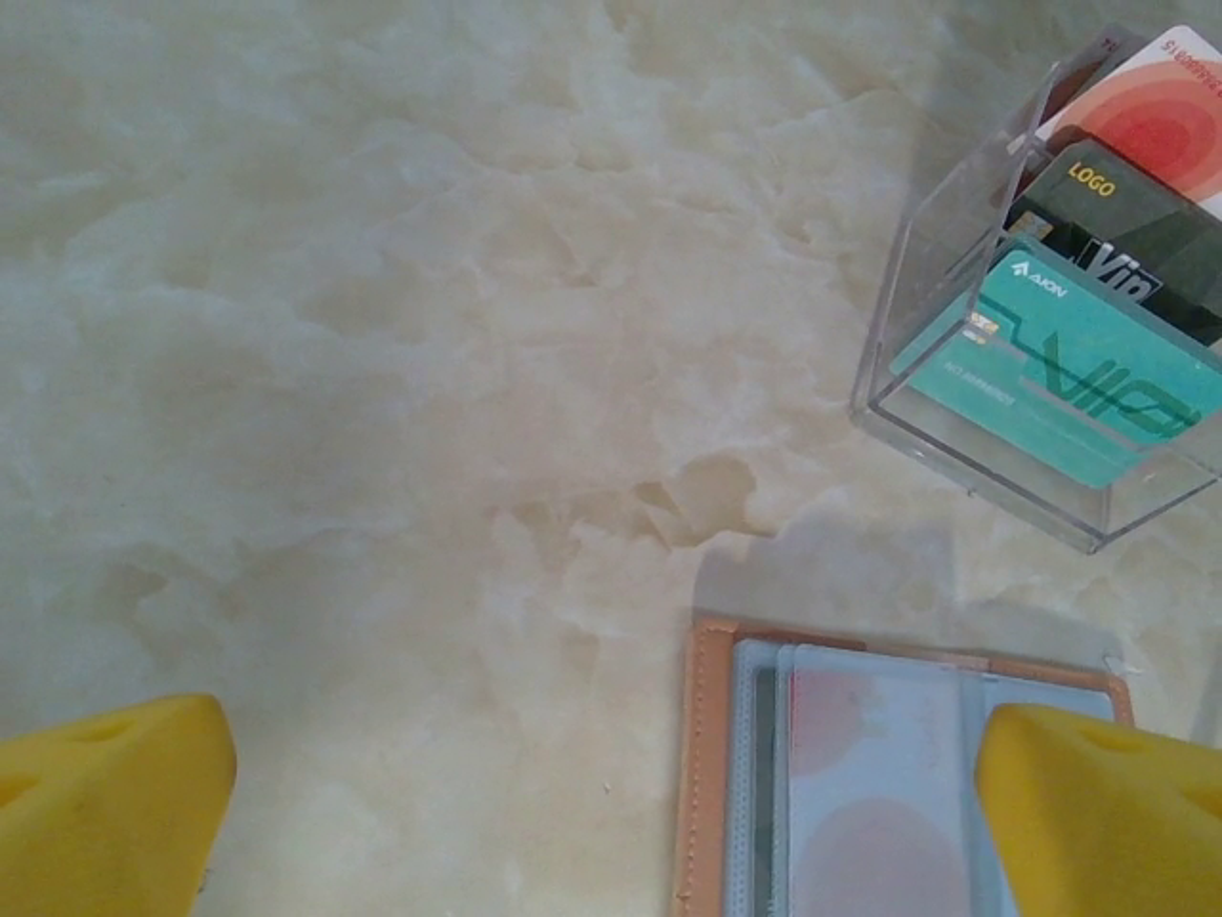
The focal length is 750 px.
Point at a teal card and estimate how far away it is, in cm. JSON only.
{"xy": [1058, 363], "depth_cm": 23.8}
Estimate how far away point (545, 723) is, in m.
0.192
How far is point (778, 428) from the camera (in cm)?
24.0
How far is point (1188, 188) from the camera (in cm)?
22.5
